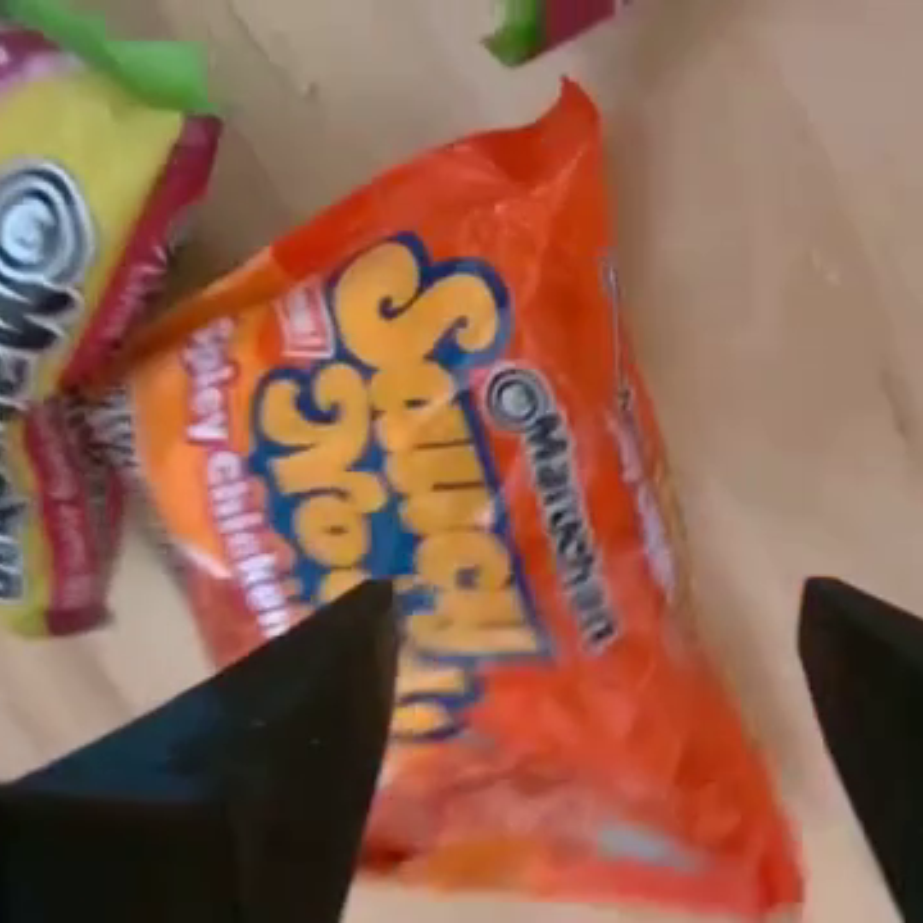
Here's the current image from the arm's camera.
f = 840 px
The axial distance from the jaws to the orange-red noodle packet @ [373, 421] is 3.1 centimetres.
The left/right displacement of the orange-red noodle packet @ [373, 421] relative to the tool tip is 3.6 centimetres left.
